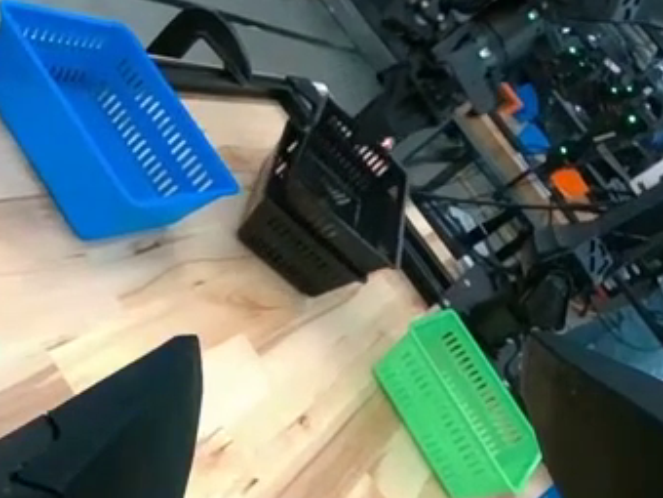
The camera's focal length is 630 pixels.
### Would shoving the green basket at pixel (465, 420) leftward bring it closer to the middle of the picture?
yes

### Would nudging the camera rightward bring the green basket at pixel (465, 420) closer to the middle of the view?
yes

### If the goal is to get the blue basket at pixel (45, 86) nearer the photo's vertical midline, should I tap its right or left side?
left

